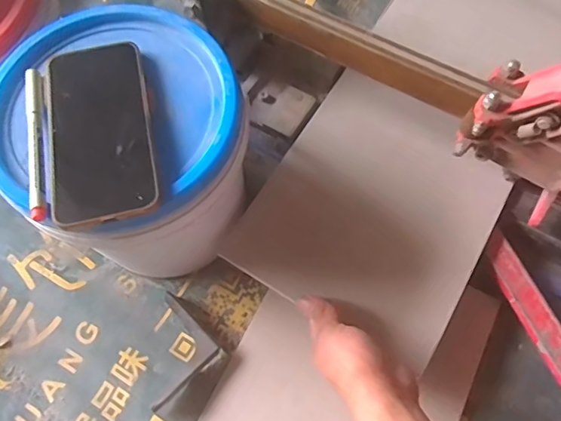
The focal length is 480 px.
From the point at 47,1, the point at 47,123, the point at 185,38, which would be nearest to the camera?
the point at 47,123

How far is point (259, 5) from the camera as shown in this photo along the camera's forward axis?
19.15 inches

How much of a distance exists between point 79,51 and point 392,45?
0.280 metres

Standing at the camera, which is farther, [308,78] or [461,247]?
[308,78]

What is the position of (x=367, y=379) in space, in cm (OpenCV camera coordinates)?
(6.7, 13.1, 36.8)

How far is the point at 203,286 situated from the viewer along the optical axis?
53.2 centimetres

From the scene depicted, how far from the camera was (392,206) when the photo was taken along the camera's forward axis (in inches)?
19.88

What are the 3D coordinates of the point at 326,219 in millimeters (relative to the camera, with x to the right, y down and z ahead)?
(48, 9, 498)

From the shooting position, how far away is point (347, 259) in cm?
48.1

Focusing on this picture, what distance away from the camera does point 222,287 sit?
531mm

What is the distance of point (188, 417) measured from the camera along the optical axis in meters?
0.480

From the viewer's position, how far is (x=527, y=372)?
1.595 ft

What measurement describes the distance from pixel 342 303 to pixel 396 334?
0.186 ft

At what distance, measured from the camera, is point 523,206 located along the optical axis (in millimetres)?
513

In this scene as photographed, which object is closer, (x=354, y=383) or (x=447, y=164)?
(x=354, y=383)

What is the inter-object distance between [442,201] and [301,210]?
0.496ft

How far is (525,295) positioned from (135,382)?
40.7cm

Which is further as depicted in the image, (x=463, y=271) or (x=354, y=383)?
(x=463, y=271)

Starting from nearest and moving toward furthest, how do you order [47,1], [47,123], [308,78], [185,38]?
[47,123]
[185,38]
[47,1]
[308,78]

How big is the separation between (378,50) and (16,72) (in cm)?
32.0

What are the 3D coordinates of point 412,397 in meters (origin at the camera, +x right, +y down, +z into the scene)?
(0.104, 0.147, 0.373)

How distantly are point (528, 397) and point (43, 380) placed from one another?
1.635ft

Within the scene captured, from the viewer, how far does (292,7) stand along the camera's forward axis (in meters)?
0.474
